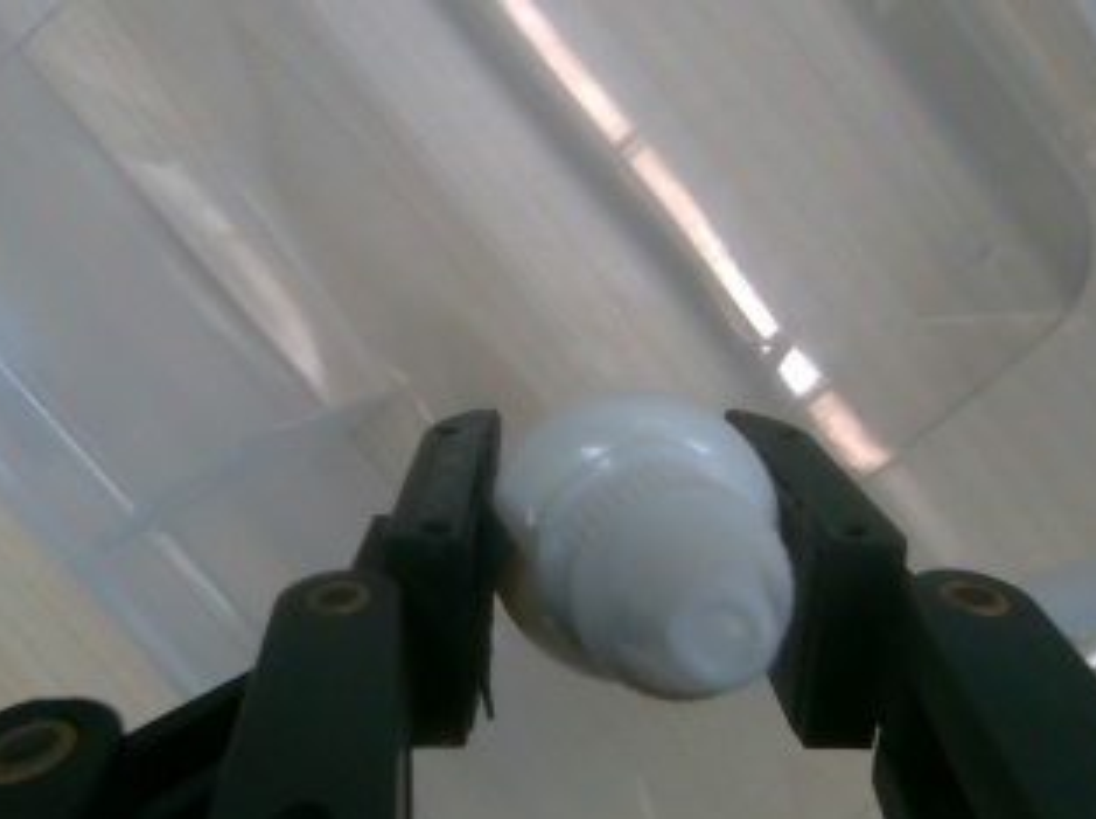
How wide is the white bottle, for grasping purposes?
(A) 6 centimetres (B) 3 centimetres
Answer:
B
